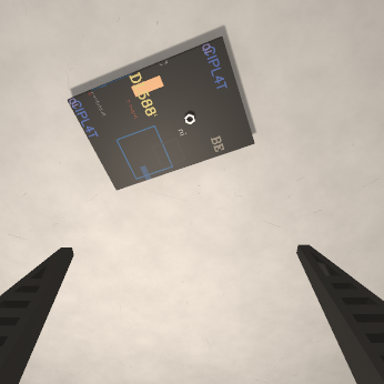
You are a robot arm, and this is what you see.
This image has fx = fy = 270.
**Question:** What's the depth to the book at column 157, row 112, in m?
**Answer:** Approx. 0.274 m.

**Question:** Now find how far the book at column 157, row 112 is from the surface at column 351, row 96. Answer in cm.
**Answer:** Approx. 21.0 cm.

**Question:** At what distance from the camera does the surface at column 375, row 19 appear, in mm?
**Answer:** Approx. 245 mm.

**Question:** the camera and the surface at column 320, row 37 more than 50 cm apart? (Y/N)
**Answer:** N.

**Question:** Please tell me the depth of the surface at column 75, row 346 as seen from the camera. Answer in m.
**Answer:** Approx. 0.500 m.

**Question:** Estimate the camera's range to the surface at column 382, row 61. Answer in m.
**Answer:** Approx. 0.266 m.

